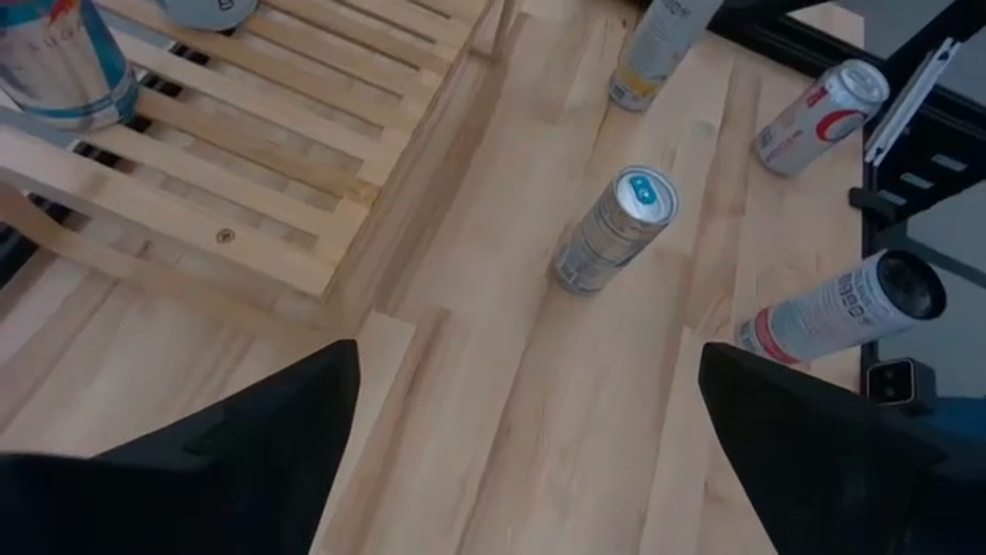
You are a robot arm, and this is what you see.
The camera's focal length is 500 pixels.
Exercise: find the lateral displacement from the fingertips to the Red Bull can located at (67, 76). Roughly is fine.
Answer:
0.20m left.
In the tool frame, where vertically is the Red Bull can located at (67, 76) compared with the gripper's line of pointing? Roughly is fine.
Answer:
0.07m up.
